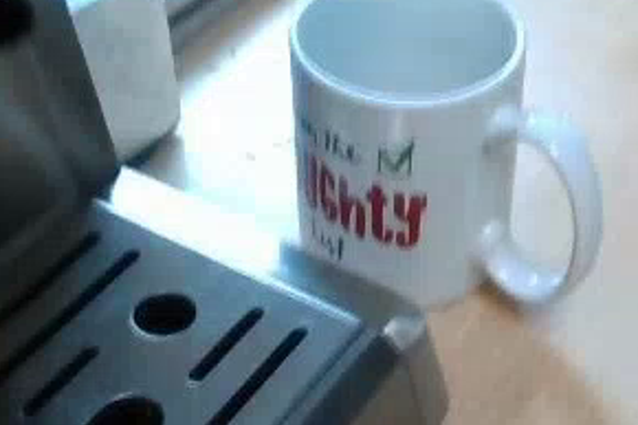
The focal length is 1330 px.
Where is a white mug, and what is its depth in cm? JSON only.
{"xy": [405, 60], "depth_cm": 50.1}
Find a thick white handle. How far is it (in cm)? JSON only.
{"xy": [533, 285], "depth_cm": 49.0}
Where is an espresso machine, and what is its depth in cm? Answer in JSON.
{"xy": [78, 412], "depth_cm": 37.6}
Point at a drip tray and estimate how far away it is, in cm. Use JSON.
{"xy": [205, 421], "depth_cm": 37.4}
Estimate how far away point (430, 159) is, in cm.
44.0
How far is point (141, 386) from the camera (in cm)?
38.3
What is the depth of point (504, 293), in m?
0.50
